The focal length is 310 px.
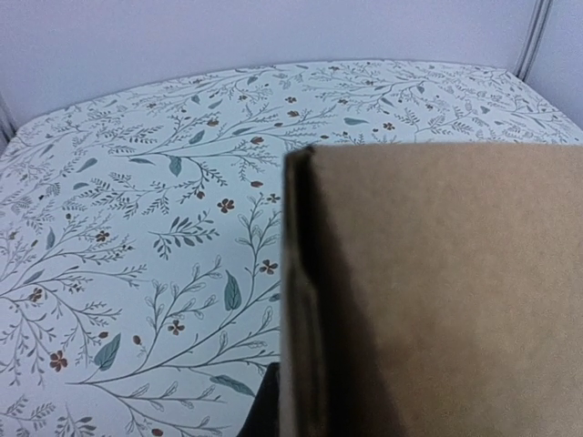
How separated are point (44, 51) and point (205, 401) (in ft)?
1.890

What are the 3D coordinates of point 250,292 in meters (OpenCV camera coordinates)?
(-0.029, 0.060, 0.231)

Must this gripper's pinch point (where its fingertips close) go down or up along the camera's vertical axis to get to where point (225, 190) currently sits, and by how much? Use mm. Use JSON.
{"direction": "up", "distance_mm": 76}

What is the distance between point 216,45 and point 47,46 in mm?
304

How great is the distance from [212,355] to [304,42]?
51.2 cm

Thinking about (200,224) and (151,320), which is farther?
(200,224)

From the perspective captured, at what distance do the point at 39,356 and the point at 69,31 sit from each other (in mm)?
482

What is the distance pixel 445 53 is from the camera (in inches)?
21.88

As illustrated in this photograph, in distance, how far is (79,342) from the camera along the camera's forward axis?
0.640ft

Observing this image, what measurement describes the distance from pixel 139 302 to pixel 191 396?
0.087 m

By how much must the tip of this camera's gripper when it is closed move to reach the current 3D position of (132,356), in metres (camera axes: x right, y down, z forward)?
(-0.115, 0.052, 0.101)

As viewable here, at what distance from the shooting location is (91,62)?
41.7 cm

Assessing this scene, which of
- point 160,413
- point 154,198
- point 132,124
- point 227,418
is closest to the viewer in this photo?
point 227,418

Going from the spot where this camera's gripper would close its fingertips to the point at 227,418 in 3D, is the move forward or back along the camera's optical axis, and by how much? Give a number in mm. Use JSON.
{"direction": "back", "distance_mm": 32}

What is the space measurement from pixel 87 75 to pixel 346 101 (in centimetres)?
44.4

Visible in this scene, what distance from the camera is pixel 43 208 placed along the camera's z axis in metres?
0.288

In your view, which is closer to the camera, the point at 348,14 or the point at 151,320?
the point at 151,320

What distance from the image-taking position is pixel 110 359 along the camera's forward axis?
0.190 metres

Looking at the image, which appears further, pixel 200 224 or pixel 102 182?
pixel 102 182

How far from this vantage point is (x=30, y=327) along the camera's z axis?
0.197m

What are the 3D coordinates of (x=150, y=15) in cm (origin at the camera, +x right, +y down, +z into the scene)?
(-22.0, -31.9, 39.4)

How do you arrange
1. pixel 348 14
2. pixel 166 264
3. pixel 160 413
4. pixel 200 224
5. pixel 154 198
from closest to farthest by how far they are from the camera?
pixel 160 413, pixel 166 264, pixel 200 224, pixel 154 198, pixel 348 14

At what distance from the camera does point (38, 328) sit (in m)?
0.198

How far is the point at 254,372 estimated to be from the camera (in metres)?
0.191

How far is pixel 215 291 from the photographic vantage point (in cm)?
23.1

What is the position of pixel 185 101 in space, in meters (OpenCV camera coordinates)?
(-0.154, -0.168, 0.427)

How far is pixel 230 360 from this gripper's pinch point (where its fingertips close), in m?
0.122
